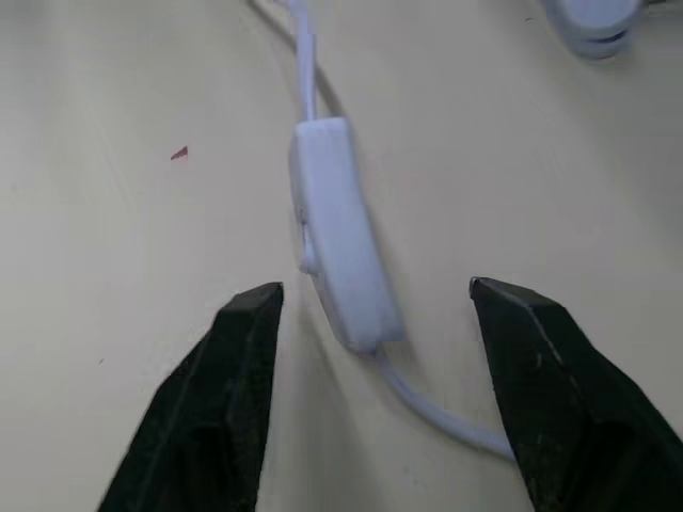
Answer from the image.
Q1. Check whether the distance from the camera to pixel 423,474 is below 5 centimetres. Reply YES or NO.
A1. NO

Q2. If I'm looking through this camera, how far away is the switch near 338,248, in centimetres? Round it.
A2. Looks like 10 centimetres.

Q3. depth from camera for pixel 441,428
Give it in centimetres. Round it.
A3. Roughly 11 centimetres from the viewpoint.

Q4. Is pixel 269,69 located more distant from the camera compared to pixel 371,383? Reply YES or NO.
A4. YES

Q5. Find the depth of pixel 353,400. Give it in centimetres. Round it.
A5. It's roughly 11 centimetres from the lens.

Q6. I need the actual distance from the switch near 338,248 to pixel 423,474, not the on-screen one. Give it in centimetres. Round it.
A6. The distance is about 6 centimetres.

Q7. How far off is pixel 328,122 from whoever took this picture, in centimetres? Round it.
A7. 12 centimetres, roughly.

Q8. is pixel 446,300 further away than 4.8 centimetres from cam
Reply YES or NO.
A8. YES

